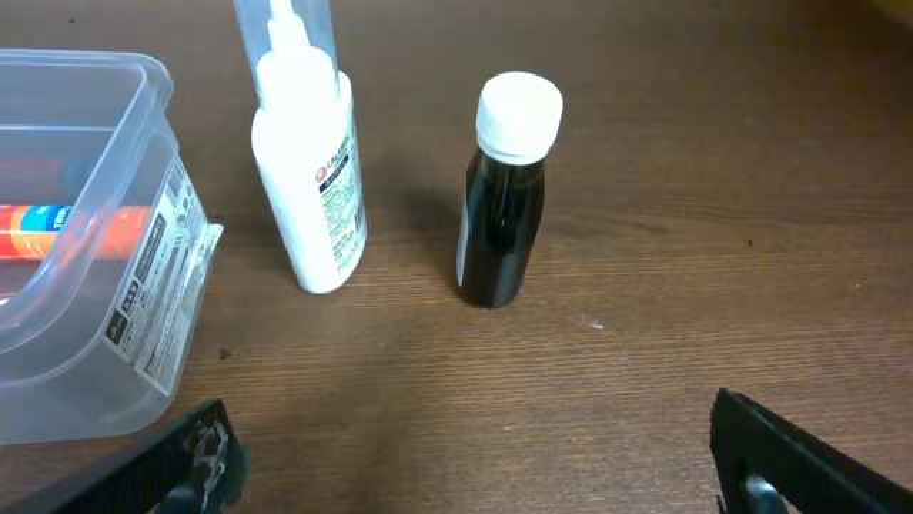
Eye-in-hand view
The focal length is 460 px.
**Question:** If a robot mixed up left and right and fetched what it thought was the left one of the white bottle at pixel [303, 134] and the dark bottle at pixel [521, 104] in this image, which would it bring, the dark bottle at pixel [521, 104] or the white bottle at pixel [303, 134]?
A) the white bottle
B) the dark bottle
**Answer:** B

**Question:** If a hand at the photo's centre retreats from the white bottle at pixel [303, 134], does it go right or left?
A) left
B) right
**Answer:** B

